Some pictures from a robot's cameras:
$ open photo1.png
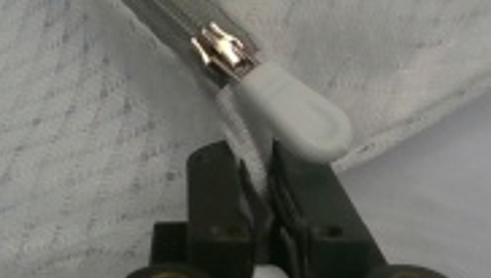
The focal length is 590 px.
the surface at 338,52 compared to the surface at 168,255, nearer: surface at 168,255
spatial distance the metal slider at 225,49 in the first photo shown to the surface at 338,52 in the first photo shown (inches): 1.8
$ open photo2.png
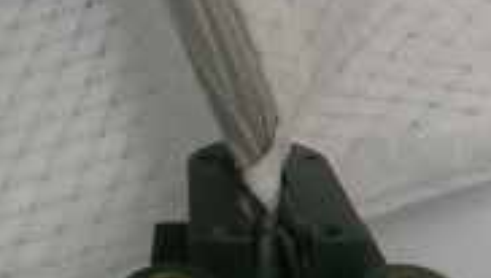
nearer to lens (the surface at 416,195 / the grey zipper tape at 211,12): grey zipper tape at 211,12
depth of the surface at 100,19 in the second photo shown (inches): 5.2
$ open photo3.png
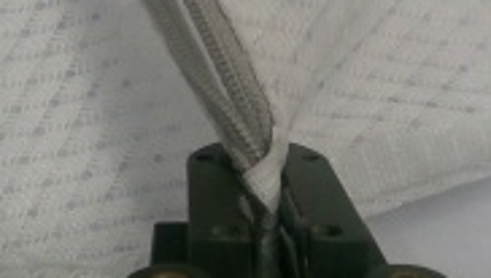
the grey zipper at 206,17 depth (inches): 3.7
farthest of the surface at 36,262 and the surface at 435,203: surface at 435,203
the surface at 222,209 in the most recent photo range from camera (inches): 3.2
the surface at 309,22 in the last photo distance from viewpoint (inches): 5.3
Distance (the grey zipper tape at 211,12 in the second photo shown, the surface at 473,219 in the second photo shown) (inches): 3.2
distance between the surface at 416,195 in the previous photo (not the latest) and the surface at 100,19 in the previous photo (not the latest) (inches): 3.1
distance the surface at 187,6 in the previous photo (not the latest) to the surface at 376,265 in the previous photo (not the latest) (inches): 2.1
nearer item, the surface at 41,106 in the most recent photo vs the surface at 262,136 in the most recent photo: surface at 262,136 in the most recent photo
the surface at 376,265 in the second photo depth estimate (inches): 2.9
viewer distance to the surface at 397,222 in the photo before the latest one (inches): 4.8
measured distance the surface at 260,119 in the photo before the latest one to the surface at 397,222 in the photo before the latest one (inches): 1.8
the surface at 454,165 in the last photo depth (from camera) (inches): 5.5
